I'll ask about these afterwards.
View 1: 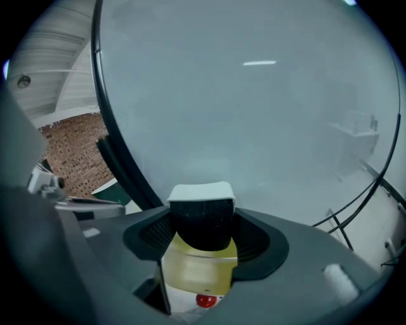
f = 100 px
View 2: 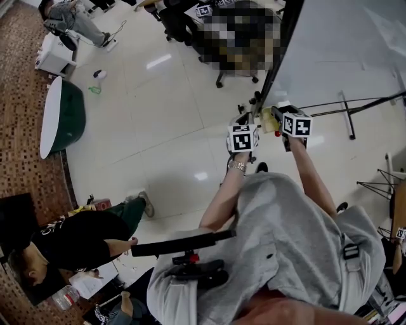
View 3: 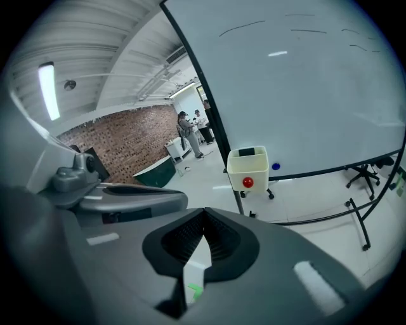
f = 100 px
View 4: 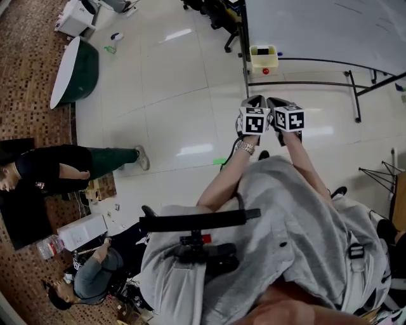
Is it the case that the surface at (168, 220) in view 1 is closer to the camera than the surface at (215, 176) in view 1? Yes
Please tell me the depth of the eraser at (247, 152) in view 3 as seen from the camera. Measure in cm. Approx. 30.4 centimetres
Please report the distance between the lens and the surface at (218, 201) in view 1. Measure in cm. Approx. 7.2 centimetres
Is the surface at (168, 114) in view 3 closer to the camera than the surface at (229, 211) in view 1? No
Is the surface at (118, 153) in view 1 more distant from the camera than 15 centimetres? No
